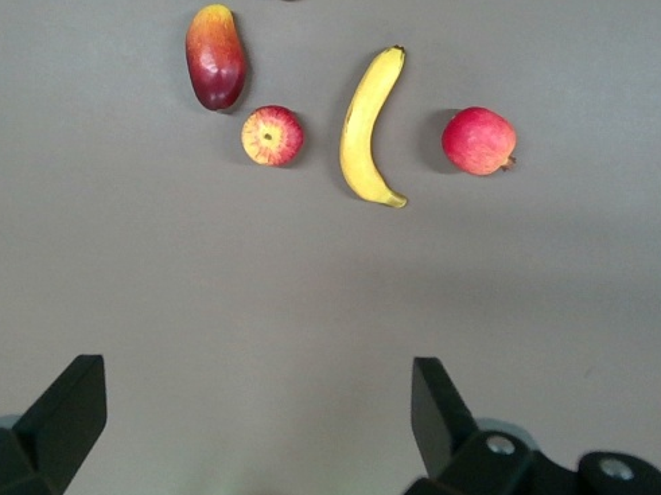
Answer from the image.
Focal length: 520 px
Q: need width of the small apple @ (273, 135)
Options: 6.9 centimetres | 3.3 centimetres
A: 6.9 centimetres
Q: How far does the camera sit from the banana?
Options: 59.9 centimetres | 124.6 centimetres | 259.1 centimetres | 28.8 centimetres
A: 59.9 centimetres
